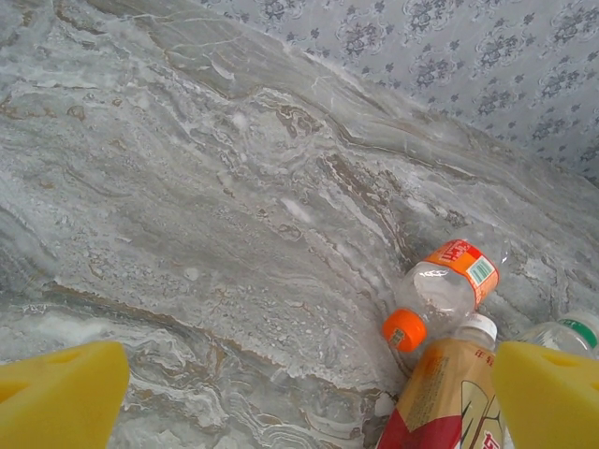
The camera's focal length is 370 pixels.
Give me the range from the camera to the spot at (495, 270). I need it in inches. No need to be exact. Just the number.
13
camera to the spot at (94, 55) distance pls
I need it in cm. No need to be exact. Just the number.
34
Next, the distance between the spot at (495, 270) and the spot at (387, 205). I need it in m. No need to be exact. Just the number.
0.12
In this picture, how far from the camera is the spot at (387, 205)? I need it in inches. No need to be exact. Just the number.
16
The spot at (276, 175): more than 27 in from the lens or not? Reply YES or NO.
NO
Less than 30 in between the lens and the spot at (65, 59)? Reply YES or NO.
YES
